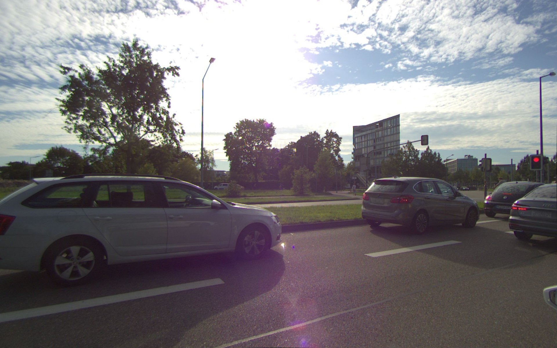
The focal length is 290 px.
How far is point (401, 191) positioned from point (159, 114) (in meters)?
17.7

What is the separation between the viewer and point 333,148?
73.0 metres

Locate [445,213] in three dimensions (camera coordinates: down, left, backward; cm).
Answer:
(109, -497, -862)

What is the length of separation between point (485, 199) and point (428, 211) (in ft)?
18.7

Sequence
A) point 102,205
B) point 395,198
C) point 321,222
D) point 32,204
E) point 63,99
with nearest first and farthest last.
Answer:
point 32,204 → point 102,205 → point 395,198 → point 321,222 → point 63,99

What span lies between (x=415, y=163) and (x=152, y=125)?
70578mm

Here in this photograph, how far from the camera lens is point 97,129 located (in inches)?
809

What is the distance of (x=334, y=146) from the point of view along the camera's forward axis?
75747mm

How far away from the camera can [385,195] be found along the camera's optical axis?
8093mm

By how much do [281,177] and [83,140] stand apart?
5553 centimetres

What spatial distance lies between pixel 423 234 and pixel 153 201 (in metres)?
6.81

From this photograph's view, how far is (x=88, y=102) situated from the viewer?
58.3ft

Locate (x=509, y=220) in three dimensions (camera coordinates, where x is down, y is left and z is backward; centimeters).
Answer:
(104, -559, -697)

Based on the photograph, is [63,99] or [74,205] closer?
[74,205]

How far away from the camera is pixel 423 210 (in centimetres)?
820

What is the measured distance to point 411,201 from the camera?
7.85 metres

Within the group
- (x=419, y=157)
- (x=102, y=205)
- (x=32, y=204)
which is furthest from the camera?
(x=419, y=157)

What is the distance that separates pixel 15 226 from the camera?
141 inches

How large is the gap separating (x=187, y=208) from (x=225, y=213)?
0.65 m

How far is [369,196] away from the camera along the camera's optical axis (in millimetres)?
8304

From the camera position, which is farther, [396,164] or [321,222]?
[396,164]

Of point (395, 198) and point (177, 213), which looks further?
point (395, 198)

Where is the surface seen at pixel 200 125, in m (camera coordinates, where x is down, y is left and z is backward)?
(-3.82, 6.30, -22.59)
